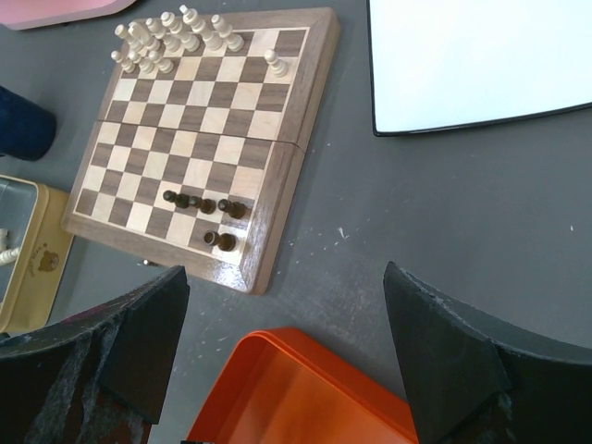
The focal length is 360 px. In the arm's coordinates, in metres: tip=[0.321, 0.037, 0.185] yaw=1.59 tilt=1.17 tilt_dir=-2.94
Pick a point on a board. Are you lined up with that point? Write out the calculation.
Board: at (305, 102)
Where the gripper would land, going straight down: (367, 298)
Gap right in the image ≈ -0.044 m
Gap up in the image ≈ 0.178 m
Image right, in the arm's axes = (cos(yaw), sin(yaw)) = (cos(1.59), sin(1.59)) = (-0.019, 1.000)
Image up, in the arm's axes = (-sin(yaw), cos(yaw)) = (-1.000, -0.019)
Move = gap right * image right + gap up * image up = -0.044 * (-0.019, 1.000) + 0.178 * (-1.000, -0.019) = (-0.177, -0.047) m
Goal = tip + move = (0.321, 0.037) + (-0.177, -0.047) = (0.144, -0.010) m
Length of the move = sqrt((-0.177)^2 + (-0.047)^2) = 0.183 m
Lined up (within 0.02 m)? 0.183 >= 0.02, so no
